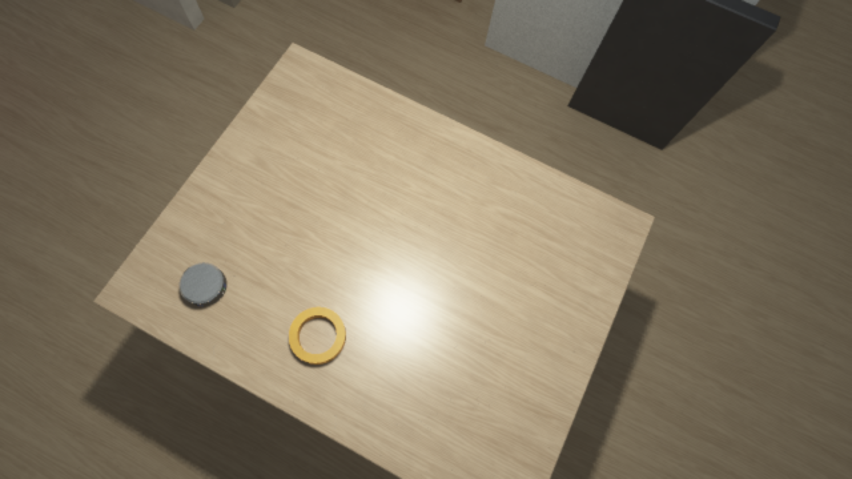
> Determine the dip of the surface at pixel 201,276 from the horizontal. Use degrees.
0
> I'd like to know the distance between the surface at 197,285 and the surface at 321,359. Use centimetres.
28.8
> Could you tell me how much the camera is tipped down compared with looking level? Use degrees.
70
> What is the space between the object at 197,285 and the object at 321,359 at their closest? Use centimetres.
15.7
